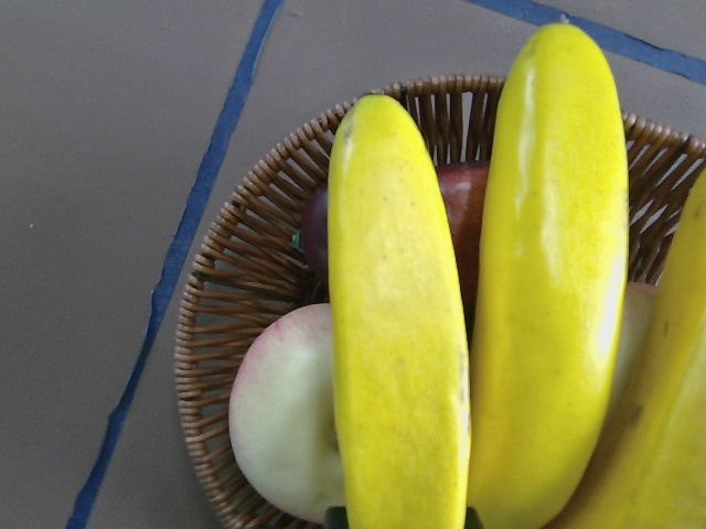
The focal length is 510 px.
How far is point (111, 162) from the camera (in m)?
0.256
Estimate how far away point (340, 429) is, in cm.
12.6
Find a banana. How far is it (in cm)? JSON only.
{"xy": [400, 346], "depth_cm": 12.1}
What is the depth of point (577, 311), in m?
0.138
